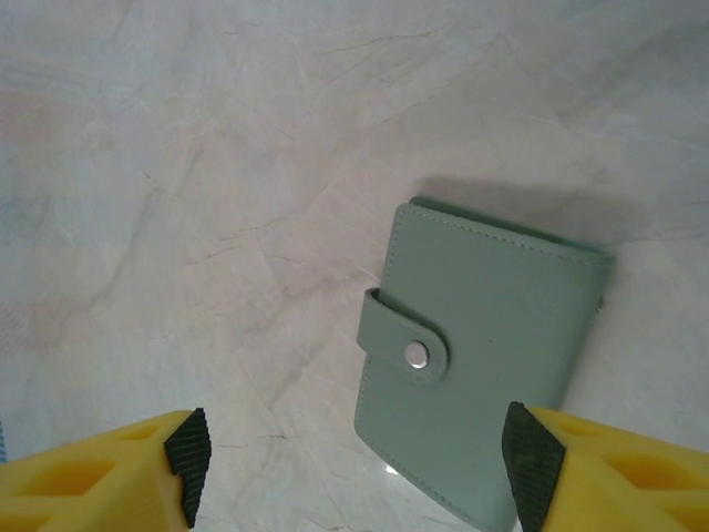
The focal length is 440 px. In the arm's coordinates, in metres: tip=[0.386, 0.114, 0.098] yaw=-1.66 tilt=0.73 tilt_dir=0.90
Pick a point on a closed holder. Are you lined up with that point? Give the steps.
Closed holder: at (487, 334)
Spot straight below the gripper: (479, 354)
Offset right in the picture ≈ 0.002 m
Offset up in the picture ≈ 0.007 m
Picture right, in the arm's axes = (cos(yaw), sin(yaw)) = (cos(-1.66), sin(-1.66)) = (-0.089, -0.996)
Picture up, in the arm's axes = (-sin(yaw), cos(yaw)) = (0.996, -0.089)
Move = offset right × picture right + offset up × picture up = 0.002 × (-0.089, -0.996) + 0.007 × (0.996, -0.089) = (0.007, -0.003) m
Target = tip + move = (0.386, 0.114) + (0.007, -0.003) = (0.393, 0.111) m
Length of the move = √(0.007² + (-0.003)²) = 0.008 m
Lined up (within 0.02 m)? 0.008 < 0.02, so yes
